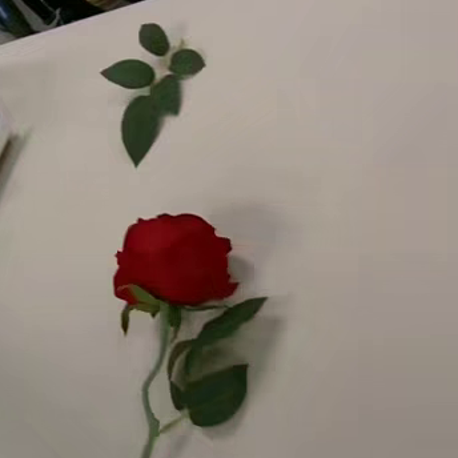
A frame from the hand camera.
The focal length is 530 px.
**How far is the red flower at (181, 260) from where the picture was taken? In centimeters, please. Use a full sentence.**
Looking through the camera, the red flower at (181, 260) is about 34.6cm away.

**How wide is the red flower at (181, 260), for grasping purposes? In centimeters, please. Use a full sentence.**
The real width of the red flower at (181, 260) is roughly 7.5cm.

